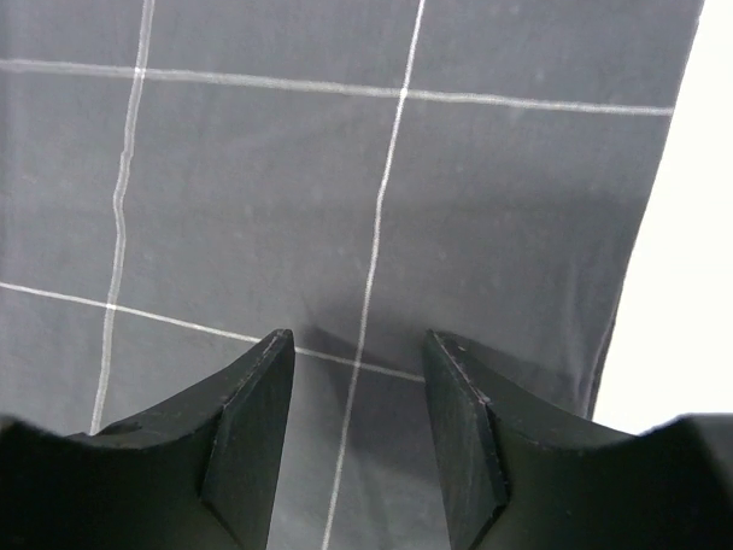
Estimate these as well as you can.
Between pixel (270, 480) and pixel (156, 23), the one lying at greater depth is pixel (156, 23).
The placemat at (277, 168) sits 15.9 cm from the camera.
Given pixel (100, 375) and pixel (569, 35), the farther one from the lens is pixel (100, 375).
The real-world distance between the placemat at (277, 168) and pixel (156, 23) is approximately 7.2 cm.
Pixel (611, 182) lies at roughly 13.3 cm from the camera.
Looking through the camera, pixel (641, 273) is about 13.2 cm away.
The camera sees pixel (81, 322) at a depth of 18.2 cm.
